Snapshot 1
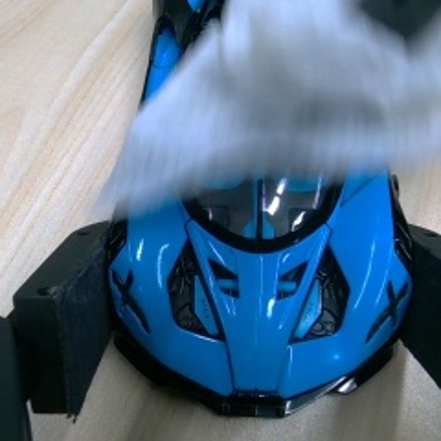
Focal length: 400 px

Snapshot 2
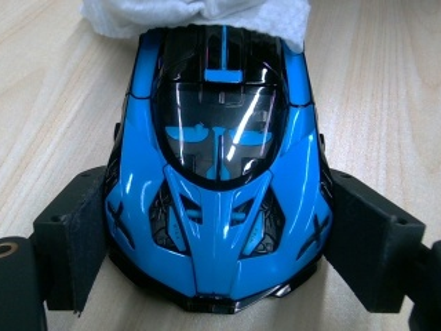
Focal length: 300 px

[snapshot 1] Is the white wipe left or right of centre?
right
